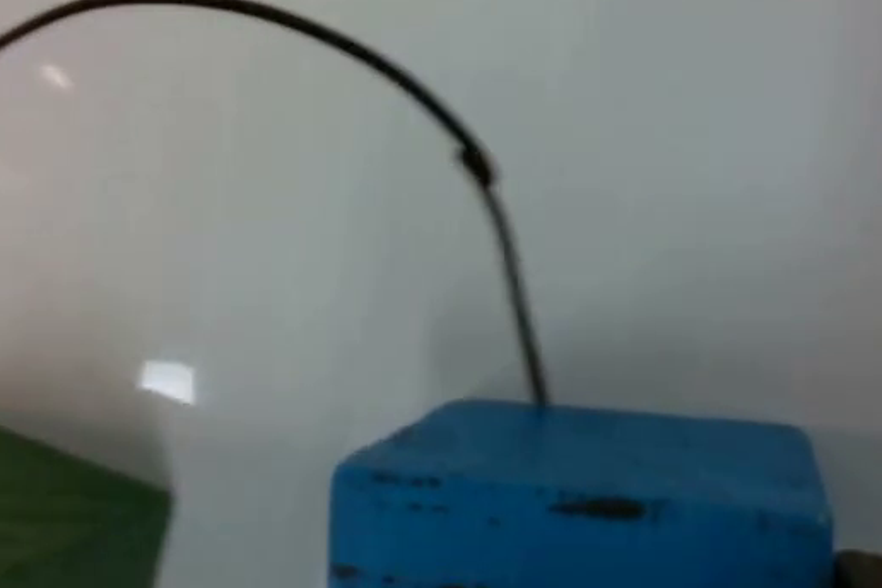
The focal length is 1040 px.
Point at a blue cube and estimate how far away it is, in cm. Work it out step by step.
Location: (552, 564)
Edges: (332, 564), (831, 564)
Size in the image = 831 − 332 = 499 px
True size ≈ 5.4 cm
Distance from the camera = focal length × true size ÷ size in the image = 1040 × 5.4 ÷ 499 = 11.3 cm
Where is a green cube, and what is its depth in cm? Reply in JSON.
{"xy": [52, 537], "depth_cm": 15.2}
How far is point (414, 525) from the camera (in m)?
0.116
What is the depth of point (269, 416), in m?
0.176
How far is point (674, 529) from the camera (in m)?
0.108
